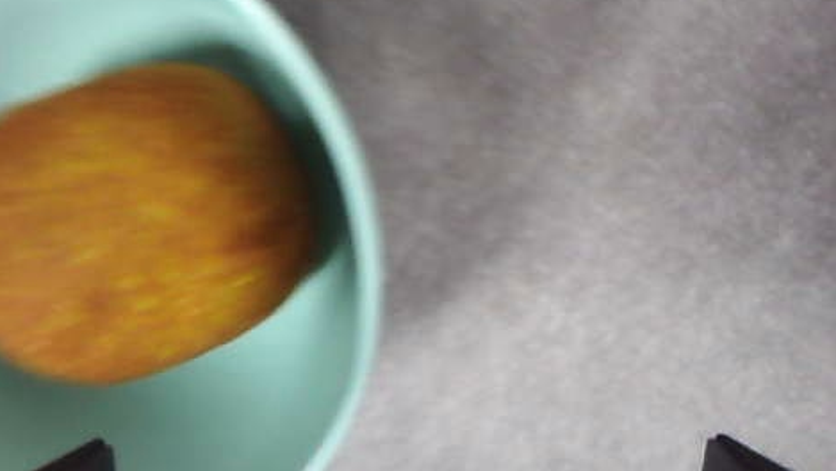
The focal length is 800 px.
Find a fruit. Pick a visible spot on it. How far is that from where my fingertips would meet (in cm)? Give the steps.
Where the fingertips would meet: pixel (414, 463), depth ≈ 12.3 cm
Fruit: pixel (127, 218), depth ≈ 13.4 cm
Forward = object depth - fingertip depth = 13.4 - 12.3 = 1.1 cm
Right of the fingertips ≈ -4.8 cm
Down from the fingertips ≈ -3.8 cm
Distance = √(forward² + right² + down²) = √(1.1² + (-4.8)² + (-3.8)²) = 6.2 cm
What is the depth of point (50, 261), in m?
0.13
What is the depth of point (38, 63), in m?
0.16
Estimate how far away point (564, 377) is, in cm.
18.1
